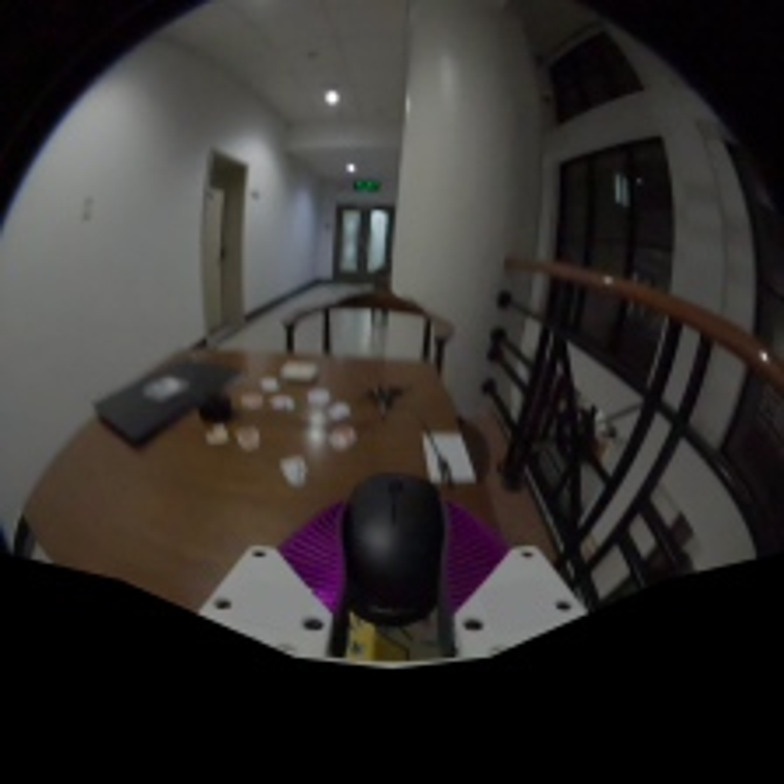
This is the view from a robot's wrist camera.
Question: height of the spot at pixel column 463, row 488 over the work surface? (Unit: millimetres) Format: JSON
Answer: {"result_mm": 0}

